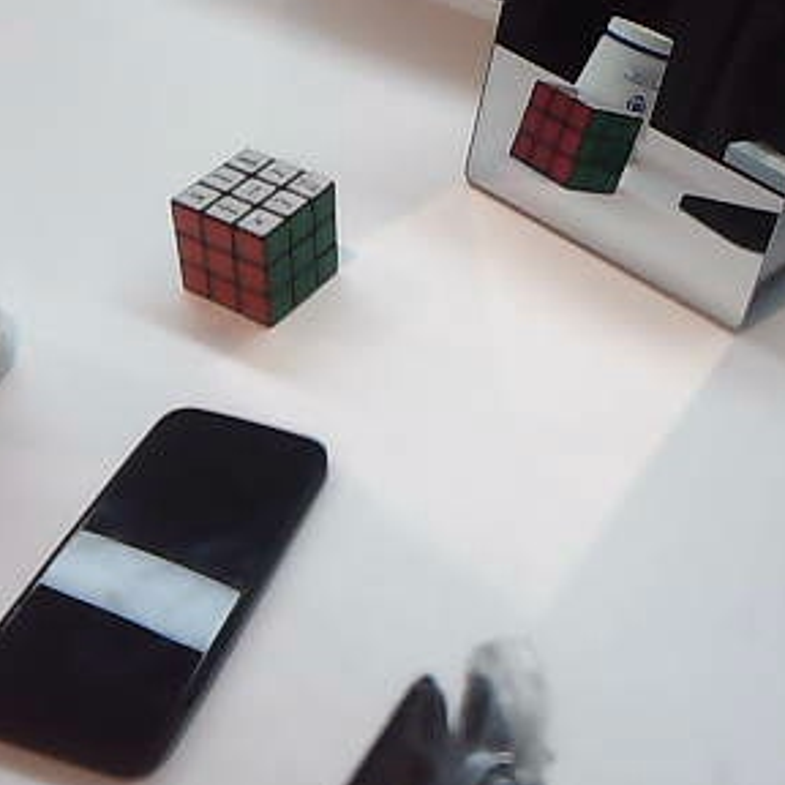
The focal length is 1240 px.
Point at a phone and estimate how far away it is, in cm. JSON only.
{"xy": [143, 587], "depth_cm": 48.6}
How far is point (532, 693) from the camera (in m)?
0.476
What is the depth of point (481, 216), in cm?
71.0
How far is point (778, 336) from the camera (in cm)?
65.2
